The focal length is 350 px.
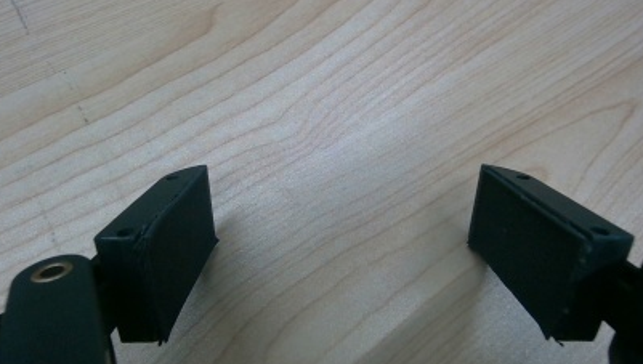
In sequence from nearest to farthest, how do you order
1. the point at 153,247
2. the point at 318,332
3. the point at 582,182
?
the point at 153,247 < the point at 318,332 < the point at 582,182

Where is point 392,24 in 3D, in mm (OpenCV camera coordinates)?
(29, -64, 142)

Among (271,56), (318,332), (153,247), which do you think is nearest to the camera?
(153,247)

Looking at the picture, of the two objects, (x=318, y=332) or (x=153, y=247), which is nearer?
(x=153, y=247)

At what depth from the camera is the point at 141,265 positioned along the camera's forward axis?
61mm

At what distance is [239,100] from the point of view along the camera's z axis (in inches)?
4.83

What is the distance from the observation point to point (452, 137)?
118mm

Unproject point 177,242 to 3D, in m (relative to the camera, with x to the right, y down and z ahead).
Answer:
(-0.030, 0.013, 0.072)

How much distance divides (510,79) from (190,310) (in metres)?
0.134

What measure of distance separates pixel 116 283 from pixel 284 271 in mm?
45

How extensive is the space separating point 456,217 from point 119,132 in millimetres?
113

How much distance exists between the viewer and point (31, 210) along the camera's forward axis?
102 mm

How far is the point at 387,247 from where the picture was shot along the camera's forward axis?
0.330 ft

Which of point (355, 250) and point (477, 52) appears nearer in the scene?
point (355, 250)

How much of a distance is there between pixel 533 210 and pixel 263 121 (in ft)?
0.274

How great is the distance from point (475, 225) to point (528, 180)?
0.84 inches

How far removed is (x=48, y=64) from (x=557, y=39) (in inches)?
7.83

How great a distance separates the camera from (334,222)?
0.340 feet

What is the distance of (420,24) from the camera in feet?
0.467

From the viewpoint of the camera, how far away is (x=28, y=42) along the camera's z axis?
134 millimetres

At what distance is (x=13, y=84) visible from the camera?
0.407ft

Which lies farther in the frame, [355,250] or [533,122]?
[533,122]

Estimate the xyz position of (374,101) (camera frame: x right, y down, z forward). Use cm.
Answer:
(1.9, -2.8, 12.4)
